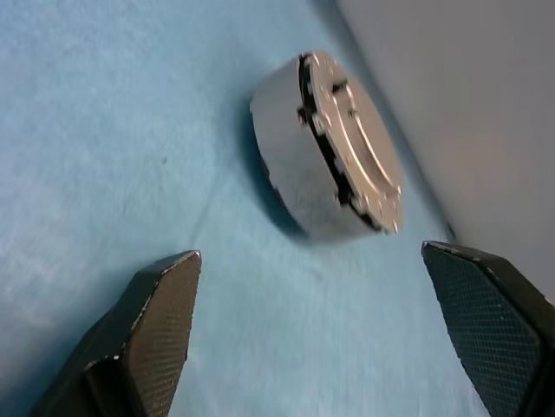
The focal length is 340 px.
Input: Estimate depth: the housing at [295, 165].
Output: approximately 5.3 inches
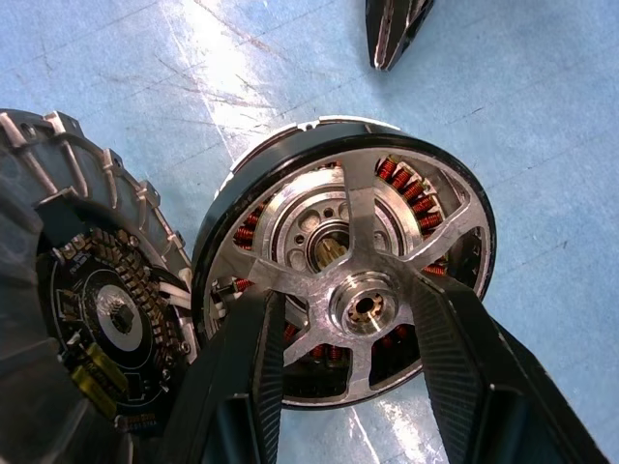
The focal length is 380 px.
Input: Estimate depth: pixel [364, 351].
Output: approximately 4.2 inches
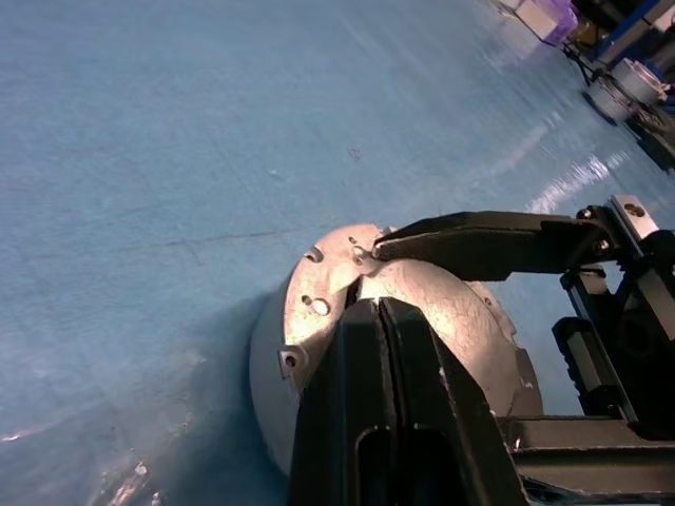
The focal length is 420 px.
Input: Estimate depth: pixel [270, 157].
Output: approximately 8.6 inches
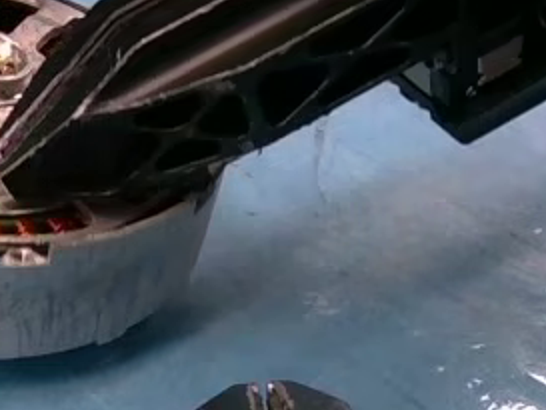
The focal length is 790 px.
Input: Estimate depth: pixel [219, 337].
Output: approximately 6.4 inches
